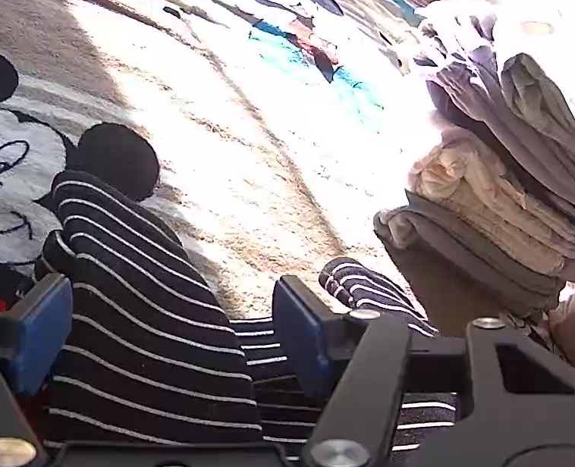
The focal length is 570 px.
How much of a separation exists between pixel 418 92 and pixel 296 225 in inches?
7.41

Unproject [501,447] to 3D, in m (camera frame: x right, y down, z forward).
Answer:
(0.027, 0.027, 0.063)

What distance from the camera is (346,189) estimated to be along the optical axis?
1.566ft

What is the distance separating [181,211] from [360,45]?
483 millimetres

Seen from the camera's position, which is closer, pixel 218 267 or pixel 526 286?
pixel 218 267

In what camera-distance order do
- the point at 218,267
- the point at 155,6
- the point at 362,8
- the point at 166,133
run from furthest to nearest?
1. the point at 362,8
2. the point at 155,6
3. the point at 166,133
4. the point at 218,267

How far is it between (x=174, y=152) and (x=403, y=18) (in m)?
0.749

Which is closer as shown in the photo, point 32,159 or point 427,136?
point 32,159

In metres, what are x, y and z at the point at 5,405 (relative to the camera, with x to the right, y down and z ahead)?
(-0.037, 0.025, 0.067)

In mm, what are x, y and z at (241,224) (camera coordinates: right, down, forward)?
(-30, -6, 370)

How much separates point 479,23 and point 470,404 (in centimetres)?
41.4

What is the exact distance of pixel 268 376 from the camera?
0.281 metres

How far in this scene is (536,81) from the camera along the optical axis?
0.379 meters

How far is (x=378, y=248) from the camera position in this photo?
454 millimetres

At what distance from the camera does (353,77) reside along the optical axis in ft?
2.120

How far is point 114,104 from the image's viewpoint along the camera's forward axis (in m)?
0.364

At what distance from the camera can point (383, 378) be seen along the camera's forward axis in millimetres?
85

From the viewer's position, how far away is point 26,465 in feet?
0.182

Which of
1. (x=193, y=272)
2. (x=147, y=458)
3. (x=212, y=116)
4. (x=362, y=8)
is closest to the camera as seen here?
(x=147, y=458)

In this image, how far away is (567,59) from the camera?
0.945 metres

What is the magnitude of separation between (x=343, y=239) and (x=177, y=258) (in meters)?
0.179

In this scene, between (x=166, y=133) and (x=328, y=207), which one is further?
(x=328, y=207)

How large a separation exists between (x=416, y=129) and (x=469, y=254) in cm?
11.9
